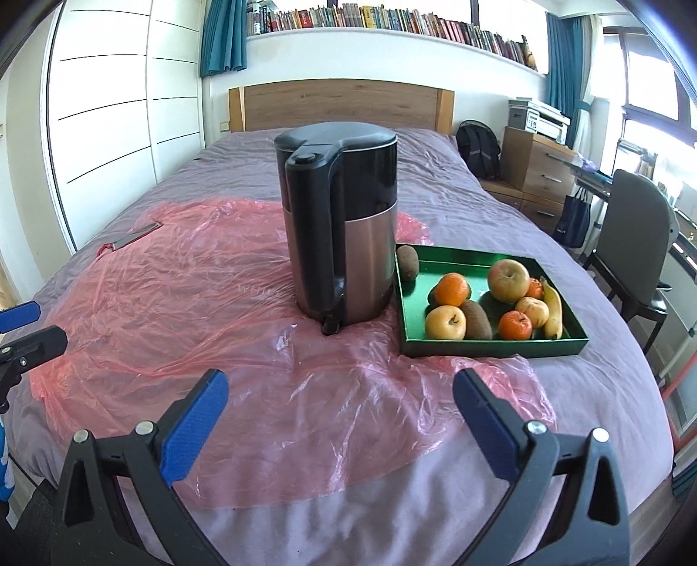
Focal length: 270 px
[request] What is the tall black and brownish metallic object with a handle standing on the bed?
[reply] It is an electric kettle.
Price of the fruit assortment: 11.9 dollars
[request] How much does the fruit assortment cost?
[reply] 11.9 dollars
[request] Tell me how far into the scene the crumpled pink plastic sheet located at [183, 296] sits, measured from the camera. (in centimetres) Reply in plain English.
[reply] The crumpled pink plastic sheet located at [183, 296] sits about 36.7 centimeters away.
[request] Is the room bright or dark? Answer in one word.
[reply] Bright
[request] Compute the depth of the green tray located at [492, 347] in camera coordinates. (in centimetres) Reply in plain English.
[reply] Somewhere near 27.4 centimeters.
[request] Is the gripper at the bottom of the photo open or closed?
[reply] The gripper is open.
[request] Tell me the distance from the viewpoint to the spot at [252, 88]. (in centimetres) Reply in plain English.
[reply] It's about 138.7 centimeters away.
[request] Which has the lower depth value, the spot at [449, 223] or the banana located at [552, 305]? Reply in plain English.
[reply] The banana located at [552, 305] is closer to the camera.
